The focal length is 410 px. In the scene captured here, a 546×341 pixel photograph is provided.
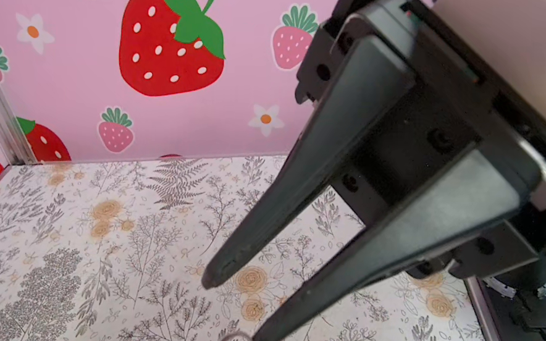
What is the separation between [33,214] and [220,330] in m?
0.375

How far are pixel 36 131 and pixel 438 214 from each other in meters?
0.829

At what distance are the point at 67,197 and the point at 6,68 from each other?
249 mm

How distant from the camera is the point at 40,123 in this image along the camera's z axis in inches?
29.98

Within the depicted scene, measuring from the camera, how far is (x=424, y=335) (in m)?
0.428

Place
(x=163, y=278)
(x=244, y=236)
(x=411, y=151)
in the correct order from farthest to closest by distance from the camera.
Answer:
(x=163, y=278), (x=411, y=151), (x=244, y=236)

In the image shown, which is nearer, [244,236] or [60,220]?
[244,236]

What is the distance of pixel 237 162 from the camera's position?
685mm

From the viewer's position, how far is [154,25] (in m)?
0.644

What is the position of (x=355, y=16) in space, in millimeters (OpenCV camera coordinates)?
(25, -45, 132)

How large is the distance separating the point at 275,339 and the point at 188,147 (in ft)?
2.249

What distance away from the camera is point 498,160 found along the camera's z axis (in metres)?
0.118

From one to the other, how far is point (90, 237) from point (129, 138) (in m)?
0.236

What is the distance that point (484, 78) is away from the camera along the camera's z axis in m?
0.131

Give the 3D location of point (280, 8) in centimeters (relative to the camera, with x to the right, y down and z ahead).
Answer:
(0.8, -22.3, 61.8)

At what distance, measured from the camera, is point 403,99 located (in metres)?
0.135

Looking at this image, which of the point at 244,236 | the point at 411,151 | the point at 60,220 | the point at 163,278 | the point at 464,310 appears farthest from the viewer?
the point at 60,220

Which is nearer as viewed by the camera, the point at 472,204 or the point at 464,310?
the point at 472,204

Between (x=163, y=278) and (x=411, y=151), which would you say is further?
(x=163, y=278)

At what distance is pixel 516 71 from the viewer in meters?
0.125

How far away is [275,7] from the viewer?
619mm

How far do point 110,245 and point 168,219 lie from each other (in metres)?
0.084

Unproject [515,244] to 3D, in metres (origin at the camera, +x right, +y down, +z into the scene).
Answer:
(0.081, 0.023, 0.142)
